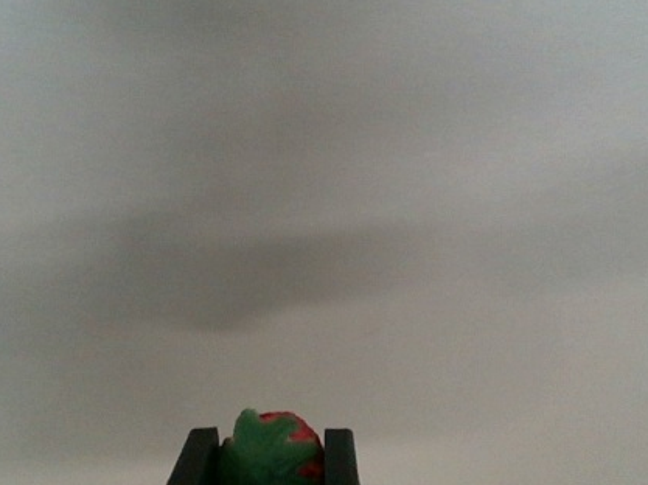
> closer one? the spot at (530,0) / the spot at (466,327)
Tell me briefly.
The spot at (530,0) sits closer.
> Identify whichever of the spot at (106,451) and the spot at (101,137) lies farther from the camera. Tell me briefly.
The spot at (106,451), it's more distant.
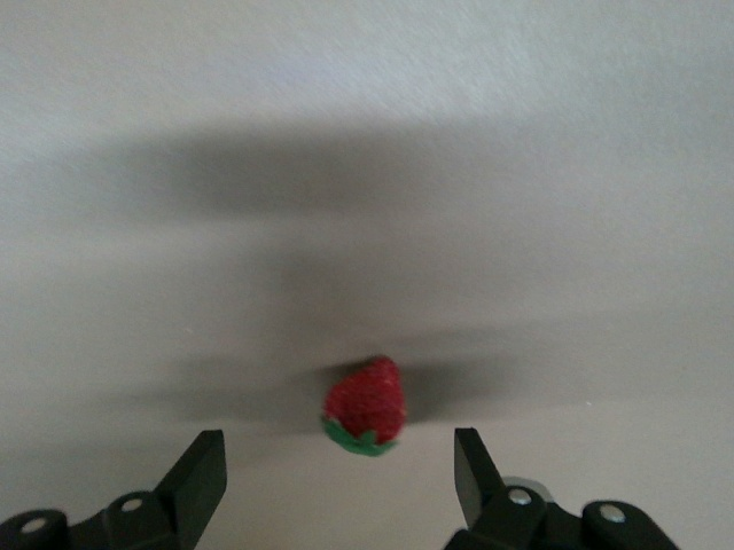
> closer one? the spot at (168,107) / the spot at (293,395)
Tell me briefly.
The spot at (168,107) sits closer.
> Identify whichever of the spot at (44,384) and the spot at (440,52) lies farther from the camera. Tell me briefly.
The spot at (44,384), it's more distant.
